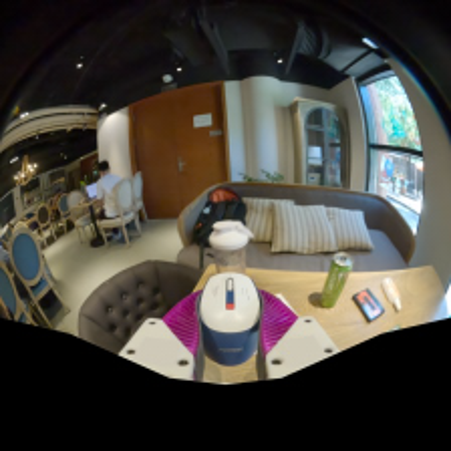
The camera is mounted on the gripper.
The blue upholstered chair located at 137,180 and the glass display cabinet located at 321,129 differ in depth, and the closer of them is the glass display cabinet.
